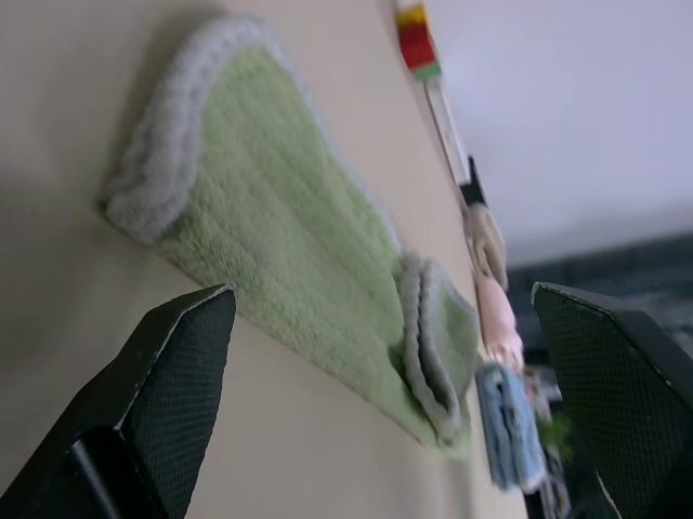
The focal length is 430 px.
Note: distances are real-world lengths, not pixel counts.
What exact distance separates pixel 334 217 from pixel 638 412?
0.458 feet

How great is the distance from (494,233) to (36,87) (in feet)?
2.69

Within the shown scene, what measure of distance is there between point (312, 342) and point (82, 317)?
0.09m

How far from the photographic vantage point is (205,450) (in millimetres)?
79

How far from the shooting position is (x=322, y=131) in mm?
181

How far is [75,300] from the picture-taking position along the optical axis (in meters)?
0.08

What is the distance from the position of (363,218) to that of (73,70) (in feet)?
0.51

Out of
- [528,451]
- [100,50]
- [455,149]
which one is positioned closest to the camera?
[100,50]

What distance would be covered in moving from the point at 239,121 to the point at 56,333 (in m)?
0.08

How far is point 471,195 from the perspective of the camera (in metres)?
0.87

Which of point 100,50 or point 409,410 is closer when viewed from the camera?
point 100,50

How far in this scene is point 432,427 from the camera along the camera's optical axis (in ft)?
0.89

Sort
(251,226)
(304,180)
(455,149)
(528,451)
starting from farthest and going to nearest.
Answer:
(455,149), (528,451), (304,180), (251,226)

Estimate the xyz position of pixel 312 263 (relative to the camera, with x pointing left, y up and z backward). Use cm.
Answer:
(1.3, 0.0, -16.8)

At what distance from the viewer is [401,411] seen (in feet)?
0.76

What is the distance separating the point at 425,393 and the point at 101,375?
211 millimetres

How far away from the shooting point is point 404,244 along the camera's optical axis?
1.102ft

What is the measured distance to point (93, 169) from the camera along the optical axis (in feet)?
0.30

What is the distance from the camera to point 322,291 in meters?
0.17

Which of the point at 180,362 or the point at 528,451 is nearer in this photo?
the point at 180,362

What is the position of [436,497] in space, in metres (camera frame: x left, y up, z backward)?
(-0.059, -0.153, -0.274)

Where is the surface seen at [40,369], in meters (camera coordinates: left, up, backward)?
(0.053, -0.019, -0.074)

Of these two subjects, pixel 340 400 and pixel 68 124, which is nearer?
pixel 68 124
